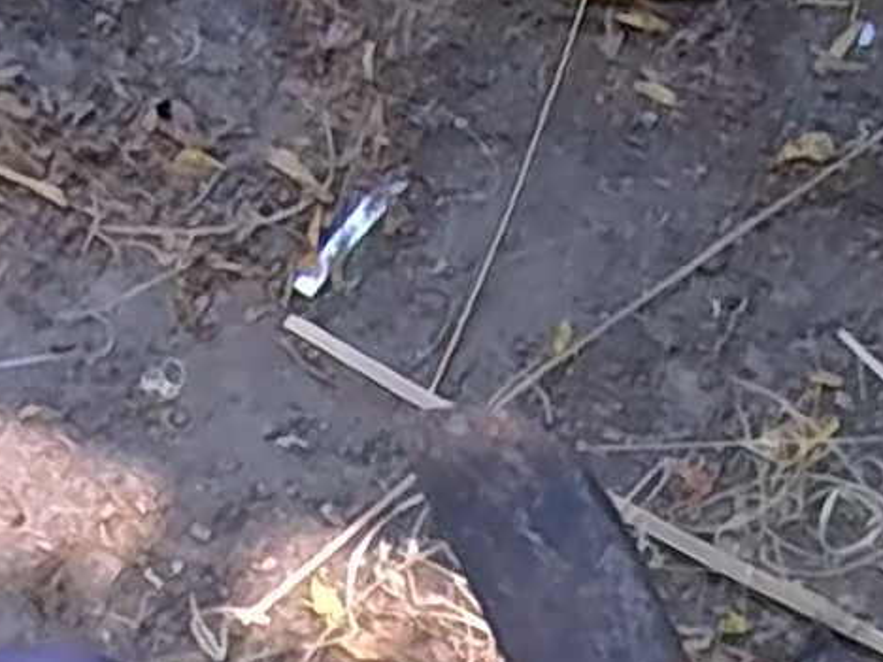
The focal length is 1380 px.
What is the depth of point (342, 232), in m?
1.199
